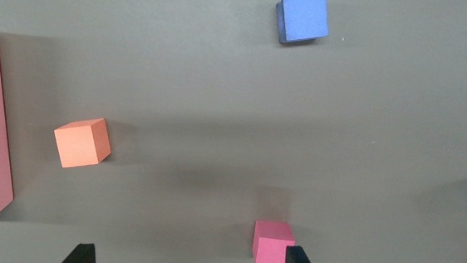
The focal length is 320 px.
**Which side of the photo, bottom or top, should a crop start from so that the pink cube at (272, 235) disappears before the block at (82, 141)? Format: JSON**
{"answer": "bottom"}

**After rotating this photo by 180 degrees, is the block at (82, 141) to the right or left of the pink cube at (272, 235)? Format: JSON**
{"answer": "right"}

**Reading this photo left to right like a line of text, which comes first, the pink cube at (272, 235) or the block at (82, 141)? Format: JSON**
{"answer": "the block"}

**Scanning this photo from top to bottom, which of the block at (82, 141) or the pink cube at (272, 235) do you reach last? Format: JSON**
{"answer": "the pink cube"}

